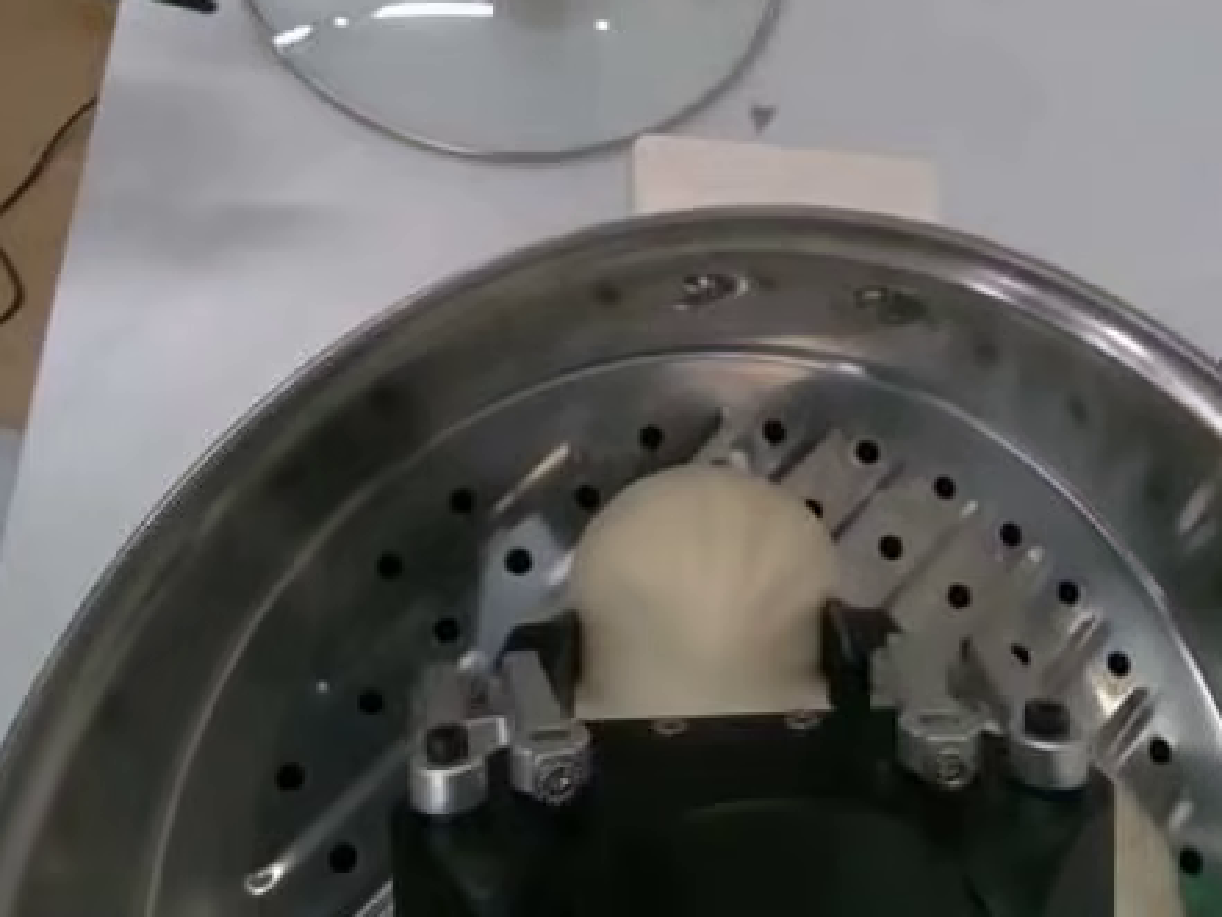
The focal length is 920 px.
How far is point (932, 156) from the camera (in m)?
0.469
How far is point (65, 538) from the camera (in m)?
0.364
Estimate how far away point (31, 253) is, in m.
1.137
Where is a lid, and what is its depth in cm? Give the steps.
Location: (516, 26)
Endpoints: (267, 27), (766, 27)
Apparent size = 766 − 267 = 499 px
Physical size ≈ 24.3 cm
Depth = focal length × physical size / apparent size = 920 × 24.3 / 499 = 44.8 cm
